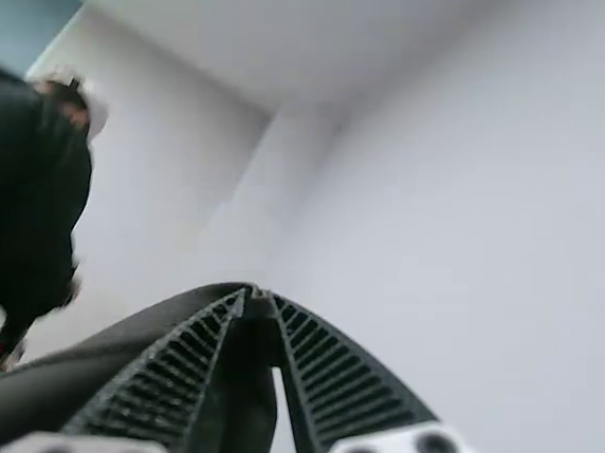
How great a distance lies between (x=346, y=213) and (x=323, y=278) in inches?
5.85

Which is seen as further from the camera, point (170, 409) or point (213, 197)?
point (213, 197)

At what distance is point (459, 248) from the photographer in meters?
0.611

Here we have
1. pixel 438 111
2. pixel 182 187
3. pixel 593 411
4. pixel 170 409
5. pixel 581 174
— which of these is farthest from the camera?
pixel 182 187

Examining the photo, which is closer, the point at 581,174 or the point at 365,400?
the point at 365,400

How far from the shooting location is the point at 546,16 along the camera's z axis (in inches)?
27.70

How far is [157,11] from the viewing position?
128.6 cm

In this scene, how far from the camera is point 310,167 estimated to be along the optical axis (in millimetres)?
1380

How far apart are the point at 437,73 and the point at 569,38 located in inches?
13.07

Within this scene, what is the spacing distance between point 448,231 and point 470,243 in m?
0.052

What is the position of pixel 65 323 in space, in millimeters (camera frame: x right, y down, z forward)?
(-607, 248, 1228)

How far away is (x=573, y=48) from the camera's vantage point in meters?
0.610

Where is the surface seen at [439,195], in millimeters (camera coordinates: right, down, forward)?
(202, -45, 712)

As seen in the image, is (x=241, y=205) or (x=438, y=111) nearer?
(x=438, y=111)

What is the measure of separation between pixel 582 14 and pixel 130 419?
74.3cm

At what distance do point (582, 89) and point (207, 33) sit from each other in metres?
1.000

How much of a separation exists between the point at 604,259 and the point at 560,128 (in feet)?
0.648

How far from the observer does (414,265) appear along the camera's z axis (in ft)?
2.233

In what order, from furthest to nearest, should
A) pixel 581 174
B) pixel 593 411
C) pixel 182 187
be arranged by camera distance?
1. pixel 182 187
2. pixel 581 174
3. pixel 593 411

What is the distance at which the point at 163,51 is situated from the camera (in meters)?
1.462

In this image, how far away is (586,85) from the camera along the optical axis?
55.7cm

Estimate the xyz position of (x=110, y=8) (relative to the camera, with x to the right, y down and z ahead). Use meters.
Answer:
(-0.552, -0.627, 1.362)

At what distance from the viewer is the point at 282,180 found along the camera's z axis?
1.362 metres
